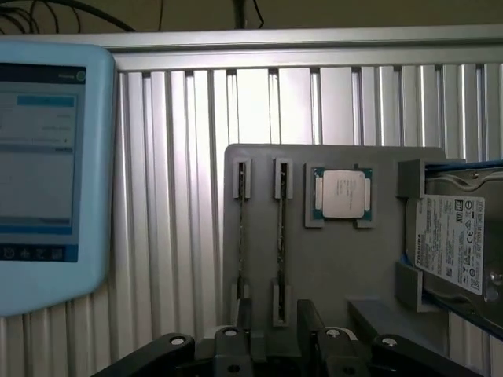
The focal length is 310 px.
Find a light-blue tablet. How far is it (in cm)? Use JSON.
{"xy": [47, 172], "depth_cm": 26.2}
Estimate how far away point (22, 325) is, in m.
0.292
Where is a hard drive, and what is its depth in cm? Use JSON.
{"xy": [457, 244], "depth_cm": 21.2}
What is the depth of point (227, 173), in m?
0.287
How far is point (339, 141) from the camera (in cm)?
29.4
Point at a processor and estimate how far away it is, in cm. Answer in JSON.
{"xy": [343, 194], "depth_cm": 27.4}
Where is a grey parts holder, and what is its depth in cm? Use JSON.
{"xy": [259, 157], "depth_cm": 28.6}
